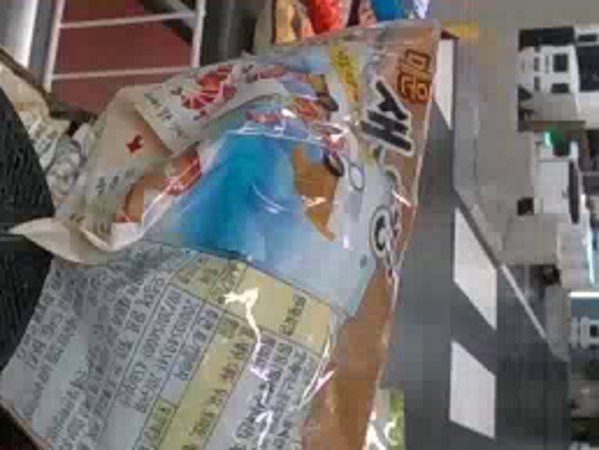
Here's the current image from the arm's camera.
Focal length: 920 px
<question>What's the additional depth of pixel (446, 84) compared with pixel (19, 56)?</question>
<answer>Compared with pixel (19, 56), pixel (446, 84) is farther from the lens by 4.99 meters.</answer>
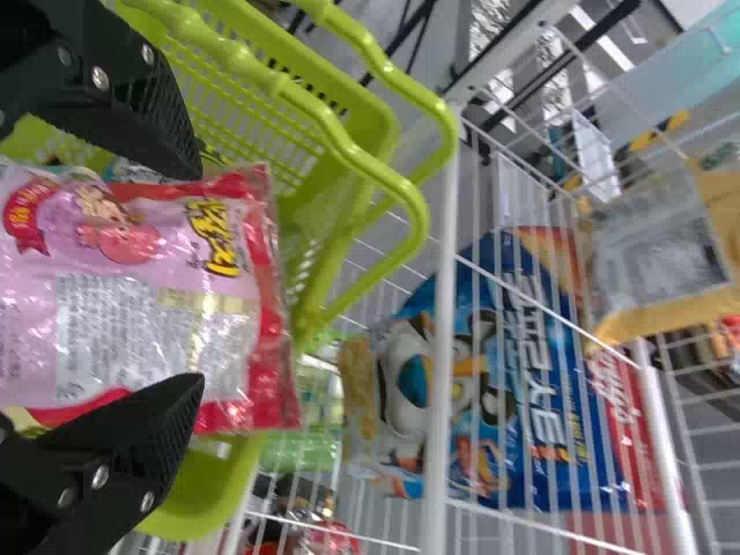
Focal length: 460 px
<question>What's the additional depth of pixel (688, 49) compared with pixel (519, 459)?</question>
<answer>Compared with pixel (519, 459), pixel (688, 49) is farther from the lens by 1.58 meters.</answer>
